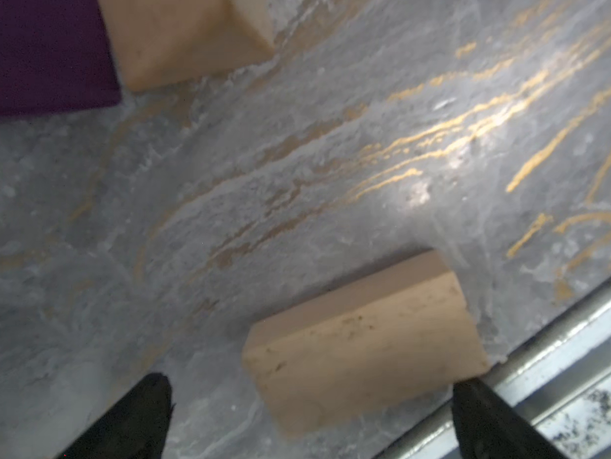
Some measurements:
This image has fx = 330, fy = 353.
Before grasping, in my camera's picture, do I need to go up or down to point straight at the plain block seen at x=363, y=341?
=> Up
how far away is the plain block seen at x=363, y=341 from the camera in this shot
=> About 0.086 meters
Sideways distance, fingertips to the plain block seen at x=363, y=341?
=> Right by 0.014 meters
